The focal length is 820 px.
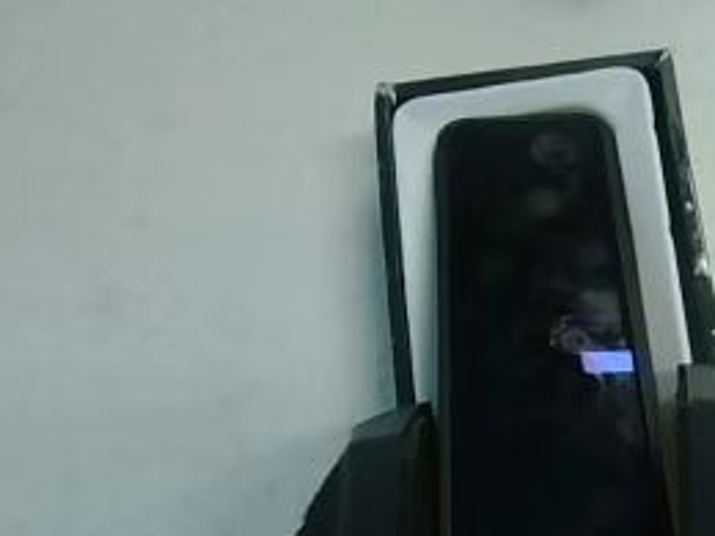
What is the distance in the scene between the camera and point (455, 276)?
0.120m

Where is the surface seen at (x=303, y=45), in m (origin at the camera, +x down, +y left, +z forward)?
(-0.041, 0.009, 0.175)

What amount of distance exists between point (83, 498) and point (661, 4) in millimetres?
139

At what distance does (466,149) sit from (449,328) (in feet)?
0.102

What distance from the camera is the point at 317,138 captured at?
16.6cm

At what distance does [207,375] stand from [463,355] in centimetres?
5.6

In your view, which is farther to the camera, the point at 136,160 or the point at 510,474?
the point at 136,160

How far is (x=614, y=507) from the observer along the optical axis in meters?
0.098

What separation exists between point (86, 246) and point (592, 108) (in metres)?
0.095

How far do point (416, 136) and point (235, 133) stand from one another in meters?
0.046

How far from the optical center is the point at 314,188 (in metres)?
0.162

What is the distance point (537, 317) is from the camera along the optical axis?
0.372 feet

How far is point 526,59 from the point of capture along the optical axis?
16.4cm

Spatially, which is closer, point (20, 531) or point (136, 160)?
point (20, 531)

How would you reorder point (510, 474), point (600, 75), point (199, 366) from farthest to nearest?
point (199, 366) > point (600, 75) > point (510, 474)

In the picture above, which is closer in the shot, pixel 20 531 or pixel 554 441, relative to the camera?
pixel 554 441

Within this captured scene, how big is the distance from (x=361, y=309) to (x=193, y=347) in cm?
3.0

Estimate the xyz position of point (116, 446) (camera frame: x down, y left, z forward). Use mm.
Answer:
(31, 41, 151)

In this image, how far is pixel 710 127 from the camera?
0.493 ft

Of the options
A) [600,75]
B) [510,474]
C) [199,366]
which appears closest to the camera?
[510,474]

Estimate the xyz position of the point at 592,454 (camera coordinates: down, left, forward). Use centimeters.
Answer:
(2.4, -3.0, 10.2)

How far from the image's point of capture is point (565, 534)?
0.324ft

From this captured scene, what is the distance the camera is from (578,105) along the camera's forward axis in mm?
131
